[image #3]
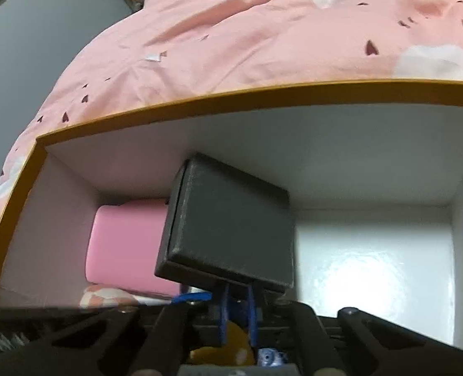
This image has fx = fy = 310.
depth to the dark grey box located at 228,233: 6 in
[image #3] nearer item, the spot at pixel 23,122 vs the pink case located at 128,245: the pink case located at 128,245
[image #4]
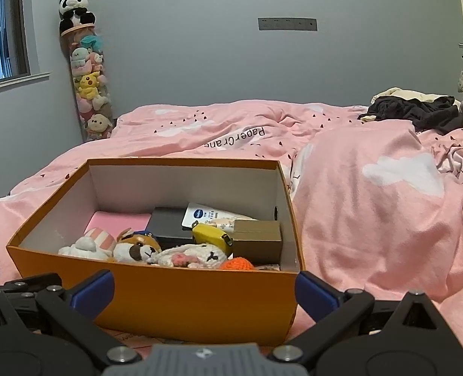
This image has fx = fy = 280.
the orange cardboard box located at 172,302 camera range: 9 in
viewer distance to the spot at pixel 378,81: 71 in
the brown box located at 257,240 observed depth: 13 in
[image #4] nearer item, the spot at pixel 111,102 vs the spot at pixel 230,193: the spot at pixel 230,193
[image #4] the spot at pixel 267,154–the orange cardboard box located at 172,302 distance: 17 in
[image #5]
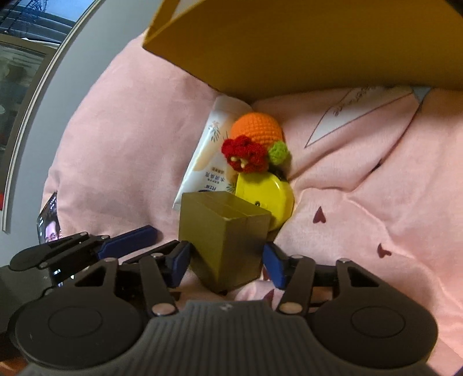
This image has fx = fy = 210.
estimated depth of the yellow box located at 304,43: 4 in
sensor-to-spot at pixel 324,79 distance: 5 in
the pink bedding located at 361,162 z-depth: 5 in
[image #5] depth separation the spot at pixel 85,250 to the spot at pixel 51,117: 26 in
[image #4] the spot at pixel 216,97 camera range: 77 in
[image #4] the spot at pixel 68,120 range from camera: 69 in
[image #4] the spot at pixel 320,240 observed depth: 12 in
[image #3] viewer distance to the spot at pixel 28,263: 8 in
